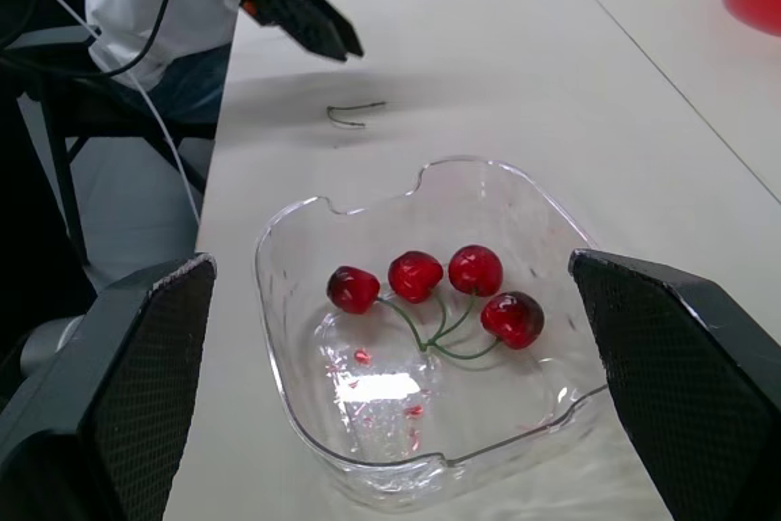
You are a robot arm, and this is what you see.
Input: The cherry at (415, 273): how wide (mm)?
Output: 29 millimetres
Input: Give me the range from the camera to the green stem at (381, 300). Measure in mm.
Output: 316 millimetres
